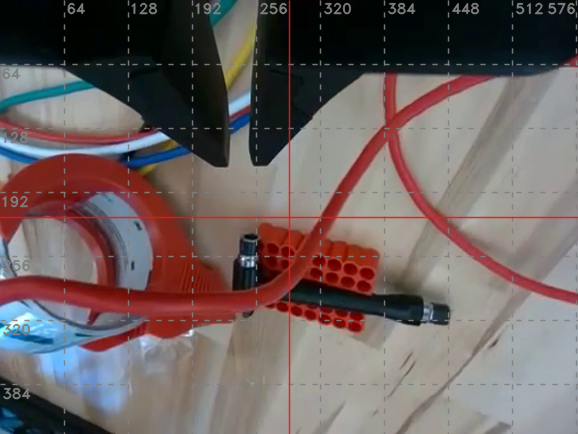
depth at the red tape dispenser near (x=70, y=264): 27.6 centimetres
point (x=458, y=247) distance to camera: 17.9 centimetres
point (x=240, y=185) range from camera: 19.7 centimetres
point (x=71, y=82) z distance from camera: 19.4 centimetres
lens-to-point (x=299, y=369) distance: 25.8 centimetres
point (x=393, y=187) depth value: 17.3 centimetres
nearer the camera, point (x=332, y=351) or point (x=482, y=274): point (x=482, y=274)
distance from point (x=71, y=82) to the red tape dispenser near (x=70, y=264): 13.9 centimetres
